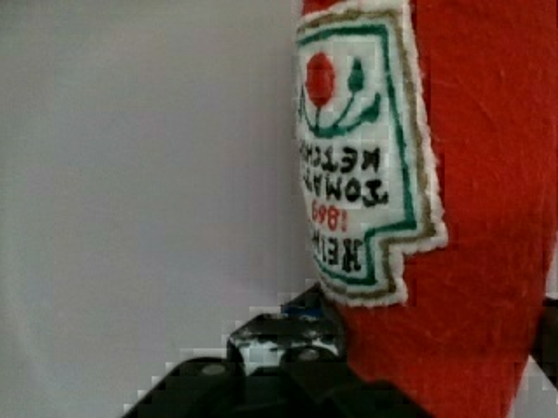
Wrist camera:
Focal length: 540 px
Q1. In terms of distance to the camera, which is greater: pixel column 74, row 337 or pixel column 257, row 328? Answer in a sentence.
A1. Pixel column 74, row 337 is the farther one.

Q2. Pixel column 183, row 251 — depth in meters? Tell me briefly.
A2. Depth: 0.175 m.

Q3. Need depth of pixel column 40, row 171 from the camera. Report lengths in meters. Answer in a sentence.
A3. It's about 0.173 m away.

